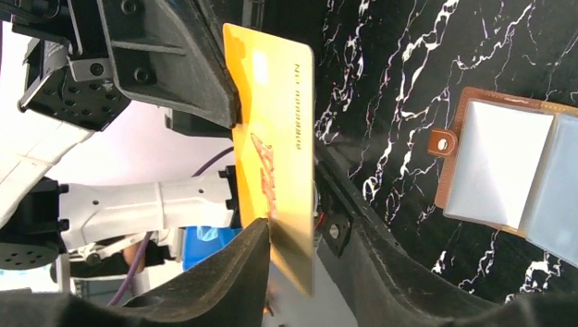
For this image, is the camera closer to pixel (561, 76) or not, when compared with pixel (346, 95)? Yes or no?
yes
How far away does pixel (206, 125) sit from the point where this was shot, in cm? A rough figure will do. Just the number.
55
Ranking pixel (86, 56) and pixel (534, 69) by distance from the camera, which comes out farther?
pixel (534, 69)
